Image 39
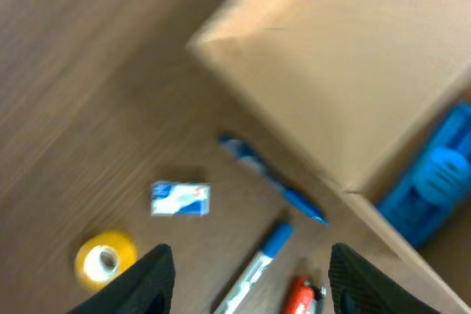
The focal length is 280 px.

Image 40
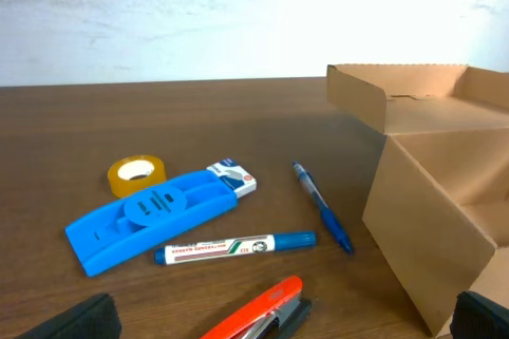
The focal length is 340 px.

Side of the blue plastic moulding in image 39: right.
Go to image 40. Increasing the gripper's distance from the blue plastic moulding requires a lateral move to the right.
